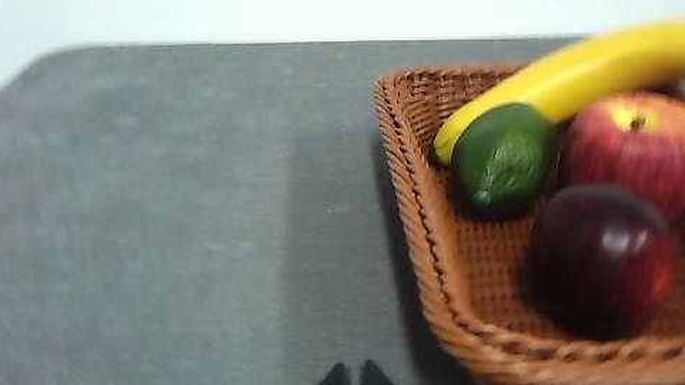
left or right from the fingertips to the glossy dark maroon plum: Right.
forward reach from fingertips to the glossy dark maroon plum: 143 mm.
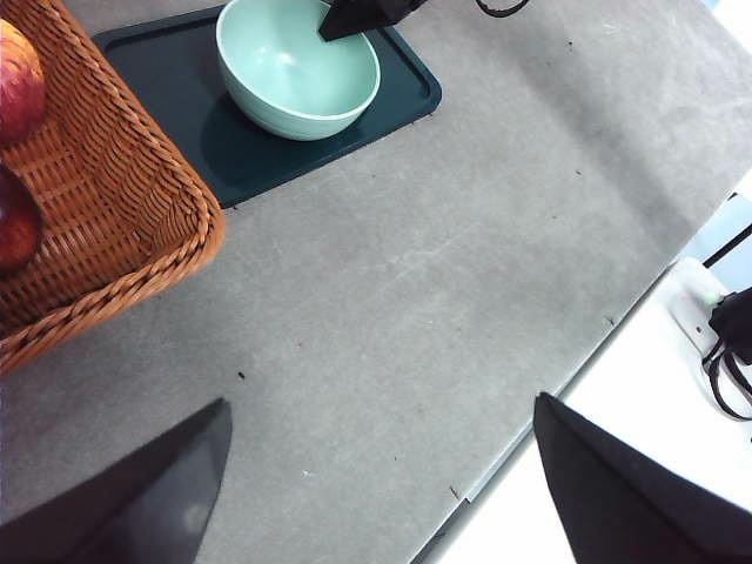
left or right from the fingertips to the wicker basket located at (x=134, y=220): Left.
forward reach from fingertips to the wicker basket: 224 mm.
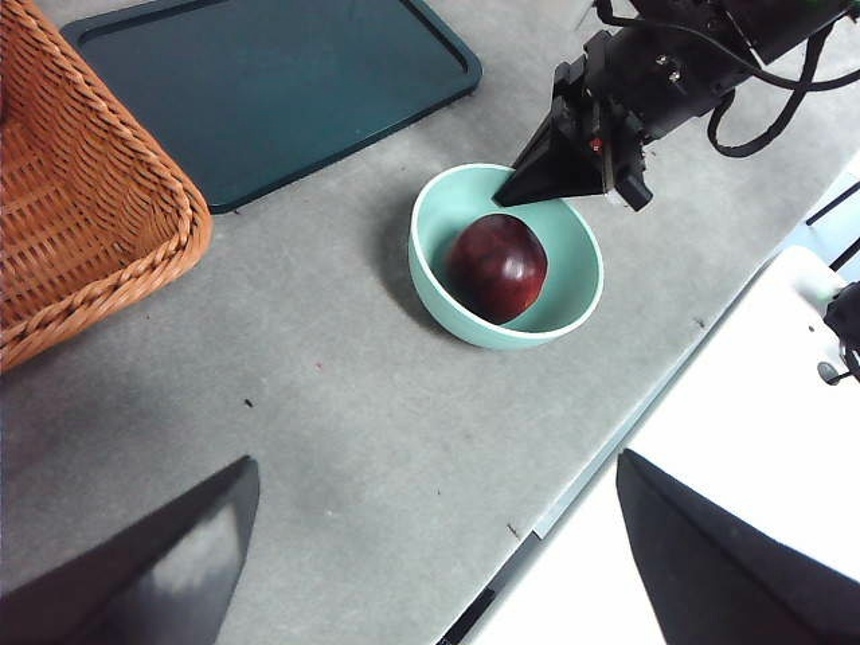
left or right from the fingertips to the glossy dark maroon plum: Right.
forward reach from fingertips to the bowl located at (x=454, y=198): 288 mm.
